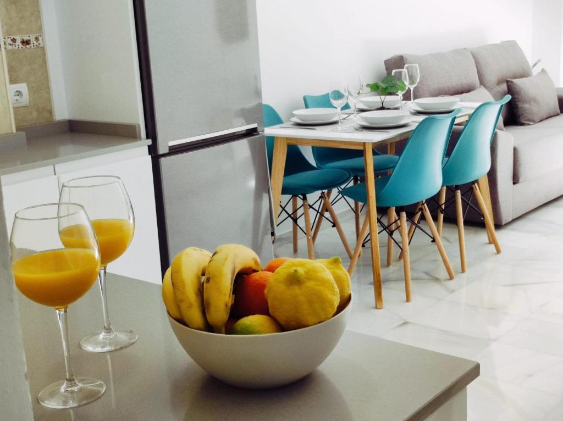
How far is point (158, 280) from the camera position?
2.88 m

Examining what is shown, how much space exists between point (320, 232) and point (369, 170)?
54.7 inches

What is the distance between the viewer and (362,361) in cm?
83

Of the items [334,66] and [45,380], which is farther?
[334,66]

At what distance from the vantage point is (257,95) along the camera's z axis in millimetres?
3188

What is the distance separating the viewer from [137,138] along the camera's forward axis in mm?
2771

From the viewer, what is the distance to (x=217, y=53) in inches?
117

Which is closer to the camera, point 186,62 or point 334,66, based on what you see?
point 186,62

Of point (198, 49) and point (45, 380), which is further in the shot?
point (198, 49)

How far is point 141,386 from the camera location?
0.80 metres

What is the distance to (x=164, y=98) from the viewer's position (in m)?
2.77

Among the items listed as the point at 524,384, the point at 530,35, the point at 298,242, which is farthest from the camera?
the point at 530,35

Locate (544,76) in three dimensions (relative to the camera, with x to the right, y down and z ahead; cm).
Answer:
(206, -105, 547)

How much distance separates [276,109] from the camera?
4246 millimetres

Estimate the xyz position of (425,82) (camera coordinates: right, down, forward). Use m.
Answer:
(0.96, -0.86, 4.67)

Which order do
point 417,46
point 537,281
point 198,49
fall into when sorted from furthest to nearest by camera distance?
point 417,46, point 537,281, point 198,49

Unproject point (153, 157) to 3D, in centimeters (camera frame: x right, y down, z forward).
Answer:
(-51, -21, 279)

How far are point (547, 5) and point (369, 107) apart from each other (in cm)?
402

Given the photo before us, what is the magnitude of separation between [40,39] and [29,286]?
243 cm

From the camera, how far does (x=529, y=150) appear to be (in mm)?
4371

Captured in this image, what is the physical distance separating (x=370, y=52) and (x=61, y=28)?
2.48m

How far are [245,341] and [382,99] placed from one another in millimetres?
3308

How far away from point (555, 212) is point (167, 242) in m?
2.87
